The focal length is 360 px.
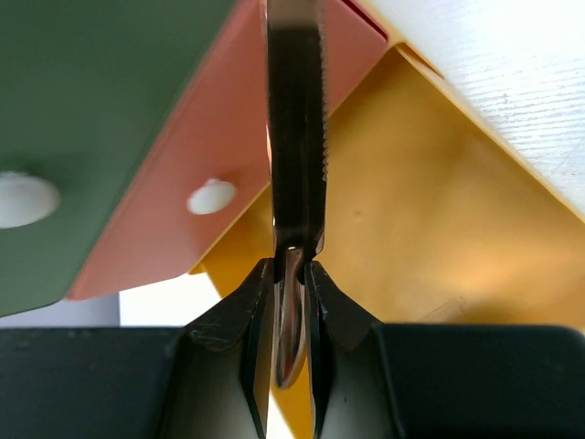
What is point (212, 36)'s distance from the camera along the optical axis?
0.095 m

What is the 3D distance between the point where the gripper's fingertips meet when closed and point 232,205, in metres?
0.051

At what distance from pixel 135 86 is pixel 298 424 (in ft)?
0.660

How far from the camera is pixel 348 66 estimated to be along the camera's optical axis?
136 millimetres

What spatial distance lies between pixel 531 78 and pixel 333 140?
0.376ft

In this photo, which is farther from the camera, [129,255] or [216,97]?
[129,255]

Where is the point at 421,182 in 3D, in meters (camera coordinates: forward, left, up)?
(0.211, -0.078, 0.021)

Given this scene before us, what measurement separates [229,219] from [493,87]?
0.156 metres

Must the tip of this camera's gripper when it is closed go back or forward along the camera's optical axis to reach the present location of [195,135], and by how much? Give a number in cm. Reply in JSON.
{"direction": "back", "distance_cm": 2.8}

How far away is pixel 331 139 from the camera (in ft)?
0.806

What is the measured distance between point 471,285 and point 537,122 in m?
0.090

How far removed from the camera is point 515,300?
18.5cm

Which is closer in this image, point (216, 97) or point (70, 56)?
point (70, 56)

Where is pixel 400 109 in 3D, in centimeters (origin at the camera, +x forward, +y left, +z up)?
(21.6, -6.7, 6.5)

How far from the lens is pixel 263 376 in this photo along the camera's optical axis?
0.312 ft

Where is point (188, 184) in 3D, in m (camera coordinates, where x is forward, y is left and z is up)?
(0.144, 0.040, 0.014)

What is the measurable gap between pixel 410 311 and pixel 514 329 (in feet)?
0.658

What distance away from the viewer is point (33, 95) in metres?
0.085

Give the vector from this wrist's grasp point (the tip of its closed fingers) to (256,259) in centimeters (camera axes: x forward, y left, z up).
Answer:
(13.5, 2.6, -1.2)

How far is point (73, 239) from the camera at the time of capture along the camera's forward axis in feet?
0.449

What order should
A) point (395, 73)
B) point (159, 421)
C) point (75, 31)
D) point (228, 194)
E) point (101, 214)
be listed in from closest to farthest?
1. point (159, 421)
2. point (75, 31)
3. point (101, 214)
4. point (228, 194)
5. point (395, 73)

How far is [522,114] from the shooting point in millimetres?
179

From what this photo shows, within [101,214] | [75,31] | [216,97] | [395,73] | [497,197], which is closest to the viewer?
[75,31]

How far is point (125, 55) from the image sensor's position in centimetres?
8.8

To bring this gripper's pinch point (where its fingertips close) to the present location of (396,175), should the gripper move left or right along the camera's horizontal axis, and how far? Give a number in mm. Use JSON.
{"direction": "right", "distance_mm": 65}

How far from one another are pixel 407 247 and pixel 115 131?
0.570ft

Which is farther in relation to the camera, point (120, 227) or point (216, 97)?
point (120, 227)
